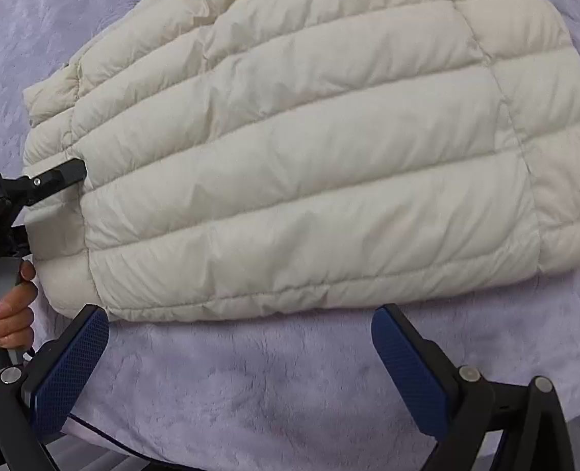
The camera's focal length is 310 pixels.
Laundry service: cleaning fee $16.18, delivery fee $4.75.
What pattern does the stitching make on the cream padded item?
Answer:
The stitching forms rows of puffy, parallel quilted bands.
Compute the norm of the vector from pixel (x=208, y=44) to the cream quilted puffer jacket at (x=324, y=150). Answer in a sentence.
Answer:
The real-world distance between pixel (x=208, y=44) and the cream quilted puffer jacket at (x=324, y=150) is approximately 10.1 centimeters.
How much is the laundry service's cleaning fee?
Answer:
$16.18
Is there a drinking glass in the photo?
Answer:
No, there is no drinking glass in view.
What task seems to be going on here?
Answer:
Folding or handling a padded garment
